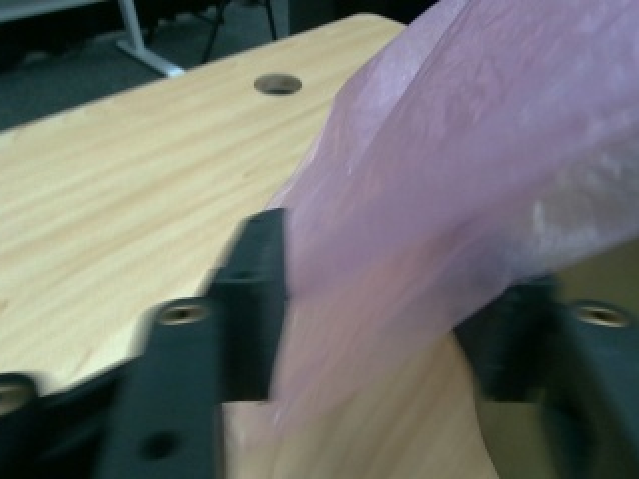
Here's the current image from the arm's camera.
Input: Depth of the spot at pixel (18, 142) minus depth of the spot at pixel (80, 444) (inches)? A rough figure will do. Tell me briefly.
Output: Around 12 inches deeper.
Input: What's the z-distance of the spot at pixel (210, 182) from the camera (inches)? A rough figure will do. Tell me briefly.
Output: It's about 13 inches away.
Input: Is it the case that the spot at pixel (222, 276) lies farther from the camera than the spot at pixel (152, 152)?
Output: no
